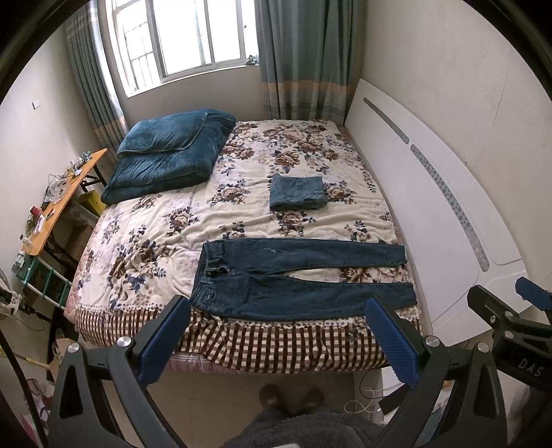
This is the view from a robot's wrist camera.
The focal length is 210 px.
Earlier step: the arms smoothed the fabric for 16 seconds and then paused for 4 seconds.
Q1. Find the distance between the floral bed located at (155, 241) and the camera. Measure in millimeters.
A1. ~890 mm

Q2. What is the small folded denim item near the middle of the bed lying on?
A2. It is lying on the floral bedding, above the spread-out trousers.

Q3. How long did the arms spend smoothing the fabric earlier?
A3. They spent 16 seconds smoothing the fabric.

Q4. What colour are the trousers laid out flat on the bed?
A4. Blue

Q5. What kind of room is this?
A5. A bedroom

